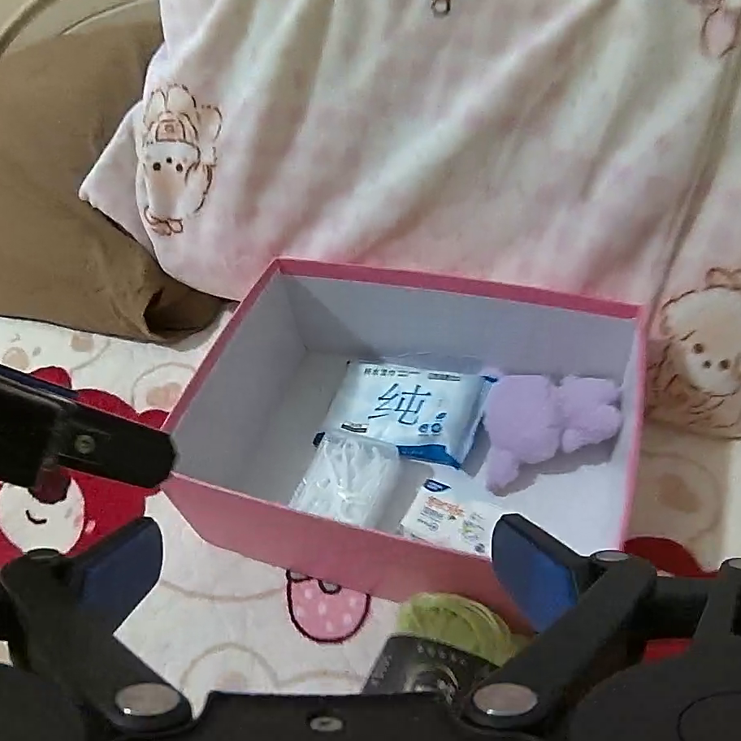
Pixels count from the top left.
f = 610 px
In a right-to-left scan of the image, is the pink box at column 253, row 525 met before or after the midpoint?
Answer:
After
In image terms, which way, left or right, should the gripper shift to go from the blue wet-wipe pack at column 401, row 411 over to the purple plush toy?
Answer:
Right
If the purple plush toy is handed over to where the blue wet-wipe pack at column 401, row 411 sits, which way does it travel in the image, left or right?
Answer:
Left
